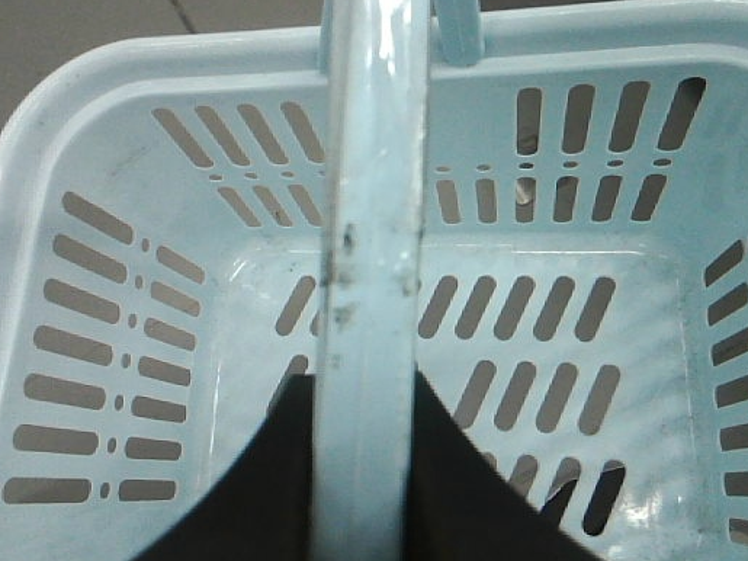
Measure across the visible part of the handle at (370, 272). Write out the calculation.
Physical span ≈ 1.3 cm
Endpoints: (322, 271), (418, 274)
Span in pixels = √((418 - 322)² + (274 - 271)²) = 96 px
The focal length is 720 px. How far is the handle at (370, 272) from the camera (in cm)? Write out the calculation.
Depth = focal length × physical span / span in pixels = 720 × 1.3 / 96 = 9.8 cm
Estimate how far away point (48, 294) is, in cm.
26.2
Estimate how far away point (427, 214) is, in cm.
34.0
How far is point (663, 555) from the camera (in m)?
0.28
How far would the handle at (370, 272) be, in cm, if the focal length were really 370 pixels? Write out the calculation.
Depth = focal length × physical span / span in pixels = 370 × 1.3 / 96 = 5.0 cm
